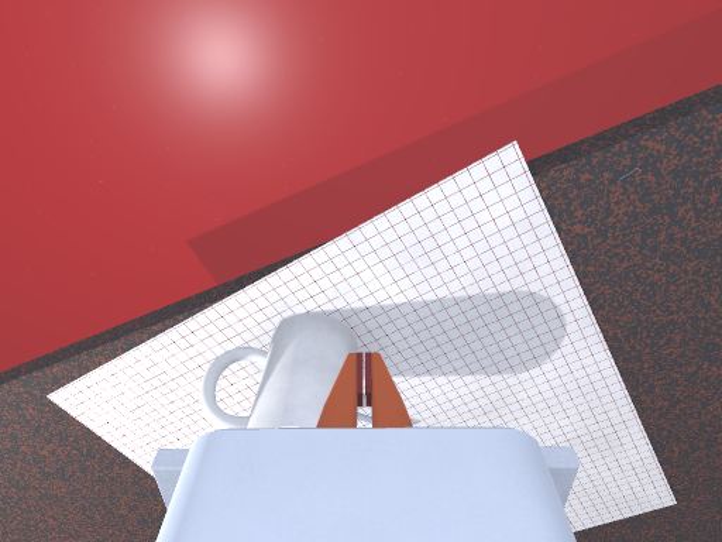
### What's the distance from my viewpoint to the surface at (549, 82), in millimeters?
1001 mm.

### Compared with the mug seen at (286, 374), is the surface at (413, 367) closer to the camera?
No.

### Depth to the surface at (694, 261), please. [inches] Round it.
13 in.

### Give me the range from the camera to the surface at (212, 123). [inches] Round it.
42 in.

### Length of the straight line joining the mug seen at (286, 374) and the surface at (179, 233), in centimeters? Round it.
102 cm.

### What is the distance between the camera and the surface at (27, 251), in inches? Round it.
49 in.

